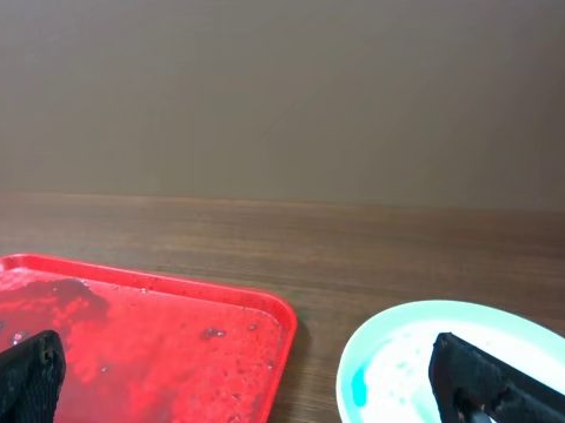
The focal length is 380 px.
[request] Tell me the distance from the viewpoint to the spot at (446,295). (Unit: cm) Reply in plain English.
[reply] Depth: 41.0 centimetres.
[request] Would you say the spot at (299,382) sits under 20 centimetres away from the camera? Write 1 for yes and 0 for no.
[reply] 0
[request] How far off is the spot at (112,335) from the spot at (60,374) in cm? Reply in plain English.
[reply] 29.5 centimetres
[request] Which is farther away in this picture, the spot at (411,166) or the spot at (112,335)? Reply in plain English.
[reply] Farther: the spot at (411,166)
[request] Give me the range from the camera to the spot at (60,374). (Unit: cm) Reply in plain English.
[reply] Roughly 9.0 centimetres.
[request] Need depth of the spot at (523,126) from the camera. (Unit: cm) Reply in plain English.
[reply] It's roughly 53.7 centimetres from the lens.
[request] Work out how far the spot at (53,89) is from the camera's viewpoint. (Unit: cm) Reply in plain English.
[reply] About 61.2 centimetres from the camera.
